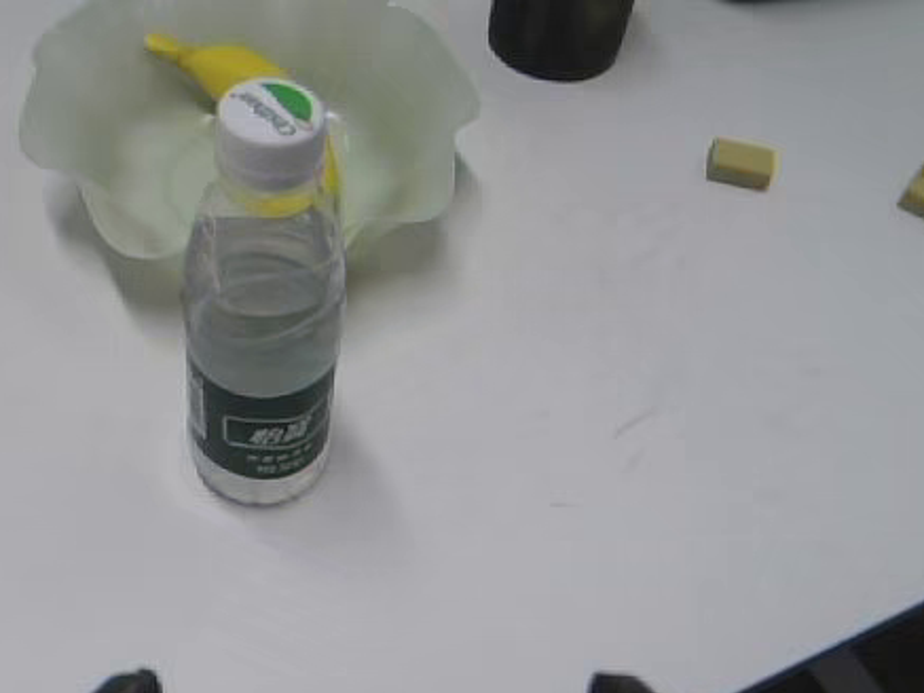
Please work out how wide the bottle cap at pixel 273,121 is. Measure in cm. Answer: 3.1 centimetres
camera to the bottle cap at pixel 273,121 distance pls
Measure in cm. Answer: 29.3 centimetres
